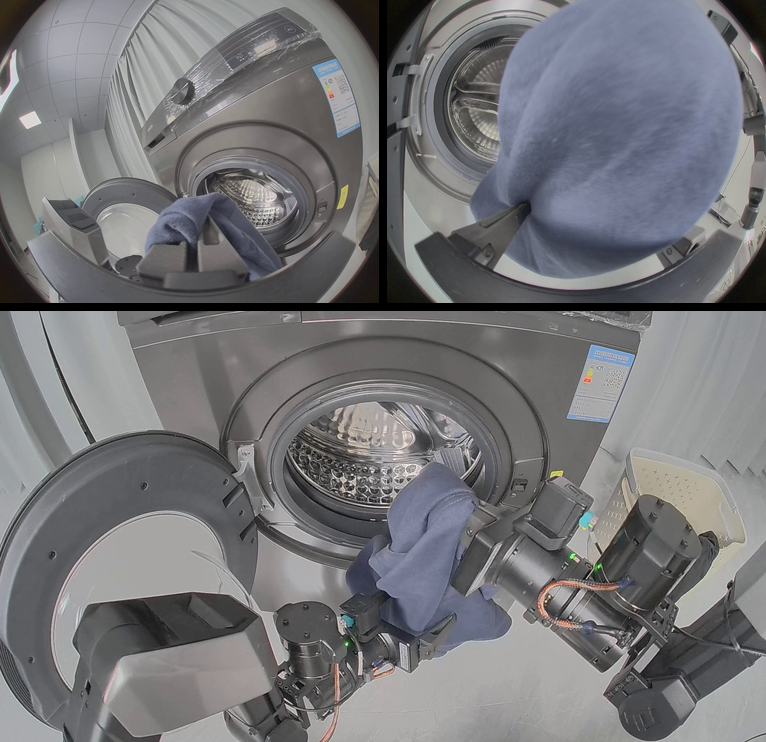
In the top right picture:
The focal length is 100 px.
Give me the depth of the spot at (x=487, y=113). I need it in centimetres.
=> 31.8 cm
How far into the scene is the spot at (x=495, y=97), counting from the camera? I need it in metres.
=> 0.306 m
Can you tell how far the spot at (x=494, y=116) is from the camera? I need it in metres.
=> 0.335 m
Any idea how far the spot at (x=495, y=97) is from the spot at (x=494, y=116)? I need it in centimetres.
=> 7.4 cm
